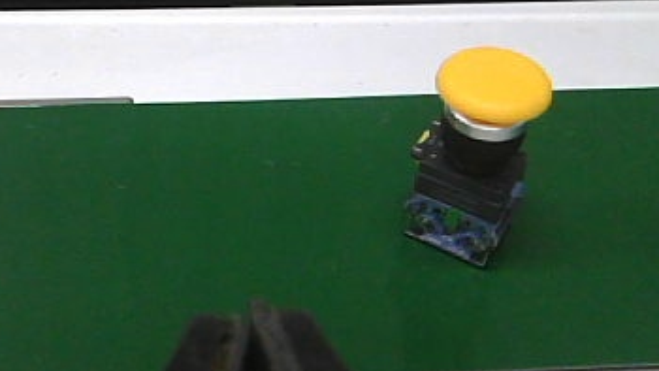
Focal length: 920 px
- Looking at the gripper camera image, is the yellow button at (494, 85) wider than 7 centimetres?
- Nope.
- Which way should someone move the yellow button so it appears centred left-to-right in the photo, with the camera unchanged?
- Left.
